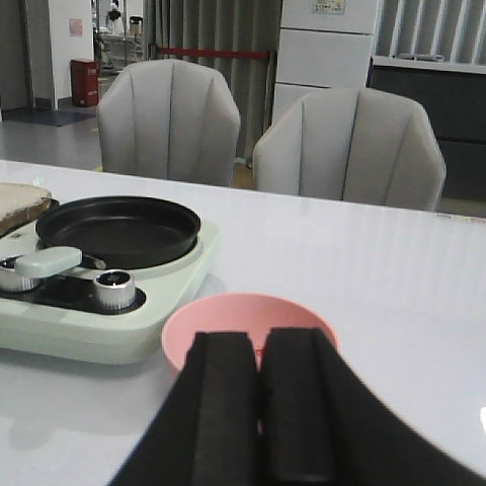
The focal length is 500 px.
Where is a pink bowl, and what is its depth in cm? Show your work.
Position in the image: (253, 314)
Opposite edges: (162, 334), (325, 322)
Size in pixels = √((325 − 162)² + (334 − 322)²) = 163 px
Real size ≈ 12.8 cm
Distance from the camera = focal length × real size / size in pixels = 500 × 12.8 / 163 = 39.3 cm
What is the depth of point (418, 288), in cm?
59.8
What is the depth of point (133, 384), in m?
0.400
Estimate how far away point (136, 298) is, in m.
0.405
